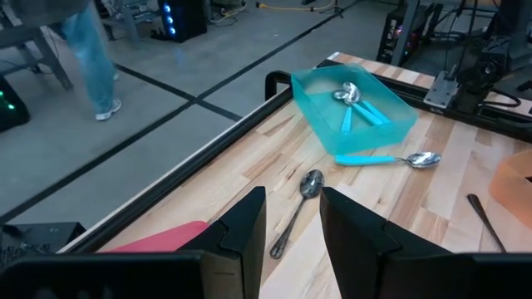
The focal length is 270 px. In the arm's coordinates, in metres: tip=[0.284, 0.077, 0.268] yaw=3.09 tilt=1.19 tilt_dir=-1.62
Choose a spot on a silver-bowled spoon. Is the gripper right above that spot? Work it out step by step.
Silver-bowled spoon: pixel (312, 181)
Going straight down, the gripper lands: below the image
Error right in the image: about 0.064 m
Error up in the image: about 0.243 m
Image right, in the arm's axes = (cos(yaw), sin(yaw)) = (cos(3.09), sin(3.09)) = (-0.999, 0.052)
Image up, in the arm's axes = (-sin(yaw), cos(yaw)) = (-0.052, -0.999)
Move = error right * image right + error up * image up = 0.064 * (-0.999, 0.052) + 0.243 * (-0.052, -0.999) = (-0.077, -0.239) m
Target = tip + move = (0.284, 0.077) + (-0.077, -0.239) = (0.207, -0.162) m
Distance to move = sqrt((-0.077)^2 + (-0.239)^2) = 0.251 m
Lined up (within 0.02 m)? 0.251 >= 0.02, so no
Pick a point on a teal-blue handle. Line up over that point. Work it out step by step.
Teal-blue handle: pixel (344, 160)
Going straight down, the gripper lands: below the image
Error right in the image: about 0.130 m
Error up in the image: about 0.297 m
Image right, in the arm's axes = (cos(yaw), sin(yaw)) = (cos(3.09), sin(3.09)) = (-0.999, 0.052)
Image up, in the arm's axes = (-sin(yaw), cos(yaw)) = (-0.052, -0.999)
Move = error right * image right + error up * image up = 0.130 * (-0.999, 0.052) + 0.297 * (-0.052, -0.999) = (-0.145, -0.290) m
Target = tip + move = (0.284, 0.077) + (-0.145, -0.290) = (0.139, -0.213) m
Distance to move = sqrt((-0.145)^2 + (-0.290)^2) = 0.324 m
Lined up before moving (within 0.02 m)? 0.324 >= 0.02, so no
